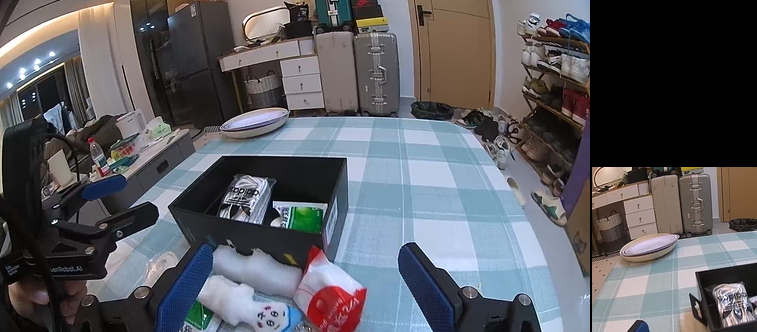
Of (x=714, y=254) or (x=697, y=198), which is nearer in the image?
(x=714, y=254)

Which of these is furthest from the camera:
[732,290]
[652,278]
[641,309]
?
[652,278]

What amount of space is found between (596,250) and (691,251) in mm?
2039

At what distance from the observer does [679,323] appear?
254 mm

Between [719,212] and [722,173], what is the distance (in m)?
0.60

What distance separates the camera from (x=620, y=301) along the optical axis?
34.0 cm

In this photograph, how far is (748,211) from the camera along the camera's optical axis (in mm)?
2315

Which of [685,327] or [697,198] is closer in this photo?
[685,327]

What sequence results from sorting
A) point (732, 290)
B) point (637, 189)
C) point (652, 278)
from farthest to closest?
point (637, 189), point (652, 278), point (732, 290)

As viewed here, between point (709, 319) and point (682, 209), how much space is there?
178.6 centimetres

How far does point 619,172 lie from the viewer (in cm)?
200.6

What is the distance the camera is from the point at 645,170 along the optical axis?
1.79 m

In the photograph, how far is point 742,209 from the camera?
230.6cm

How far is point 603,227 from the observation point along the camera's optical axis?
1.94 metres

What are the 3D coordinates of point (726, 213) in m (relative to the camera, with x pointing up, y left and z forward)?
(0.554, -0.740, 2.337)

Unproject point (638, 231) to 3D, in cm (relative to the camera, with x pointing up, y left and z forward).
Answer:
(22.3, 44.5, 198.4)

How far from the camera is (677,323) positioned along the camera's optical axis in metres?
0.26

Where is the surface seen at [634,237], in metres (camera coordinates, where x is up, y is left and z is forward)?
(0.153, 0.495, 2.015)

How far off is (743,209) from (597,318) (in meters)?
2.45

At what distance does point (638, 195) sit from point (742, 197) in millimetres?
1484

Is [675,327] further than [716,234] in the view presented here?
No

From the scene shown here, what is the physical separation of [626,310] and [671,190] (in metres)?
1.67

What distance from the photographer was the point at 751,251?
45.5 cm
